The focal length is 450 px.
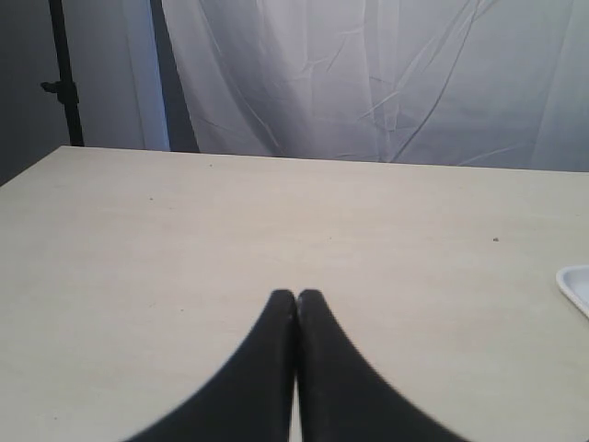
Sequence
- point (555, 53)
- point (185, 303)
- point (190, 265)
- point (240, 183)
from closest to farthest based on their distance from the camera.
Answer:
point (185, 303), point (190, 265), point (240, 183), point (555, 53)

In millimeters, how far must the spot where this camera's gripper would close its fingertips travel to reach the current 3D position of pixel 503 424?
259

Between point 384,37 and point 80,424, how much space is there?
0.671 meters

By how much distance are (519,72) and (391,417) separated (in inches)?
31.41

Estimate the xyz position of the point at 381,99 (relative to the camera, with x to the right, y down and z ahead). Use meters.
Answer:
(0.154, -0.175, 0.791)

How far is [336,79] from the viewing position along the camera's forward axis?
792 millimetres

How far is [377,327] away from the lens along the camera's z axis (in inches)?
15.10

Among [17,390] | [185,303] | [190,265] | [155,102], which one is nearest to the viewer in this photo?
[17,390]

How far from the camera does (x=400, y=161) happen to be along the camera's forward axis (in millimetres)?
840

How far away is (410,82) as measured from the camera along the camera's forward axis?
2.524 feet

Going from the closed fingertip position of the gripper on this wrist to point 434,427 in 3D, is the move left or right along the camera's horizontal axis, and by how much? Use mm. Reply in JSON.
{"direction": "right", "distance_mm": 18}

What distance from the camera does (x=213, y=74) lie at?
87.6 cm

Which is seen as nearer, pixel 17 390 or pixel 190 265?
pixel 17 390

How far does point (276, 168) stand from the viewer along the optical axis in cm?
66.9

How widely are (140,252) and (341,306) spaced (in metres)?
0.218

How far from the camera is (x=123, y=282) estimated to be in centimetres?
43.1

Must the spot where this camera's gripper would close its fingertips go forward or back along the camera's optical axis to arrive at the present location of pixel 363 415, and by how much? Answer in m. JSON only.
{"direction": "back", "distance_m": 0.055}

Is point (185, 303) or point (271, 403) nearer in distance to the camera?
point (271, 403)

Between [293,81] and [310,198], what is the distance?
1.019 ft

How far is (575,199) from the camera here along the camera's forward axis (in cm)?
59.6

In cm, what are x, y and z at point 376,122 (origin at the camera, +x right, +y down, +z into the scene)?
(15.0, -14.0, 81.0)

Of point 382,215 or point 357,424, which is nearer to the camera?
point 357,424

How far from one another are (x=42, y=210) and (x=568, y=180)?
69.6cm

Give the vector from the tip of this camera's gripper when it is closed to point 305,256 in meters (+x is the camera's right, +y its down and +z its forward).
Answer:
(0.011, 0.027, 0.353)

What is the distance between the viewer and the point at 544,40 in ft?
2.336

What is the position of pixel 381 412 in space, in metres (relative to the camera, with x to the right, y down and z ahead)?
(0.013, 0.031, 0.066)

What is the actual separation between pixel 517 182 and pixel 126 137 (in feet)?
2.587
